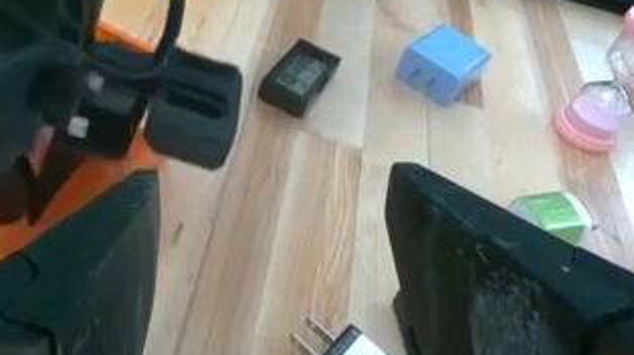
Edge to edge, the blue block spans 4.9cm.
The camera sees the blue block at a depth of 46.9cm.
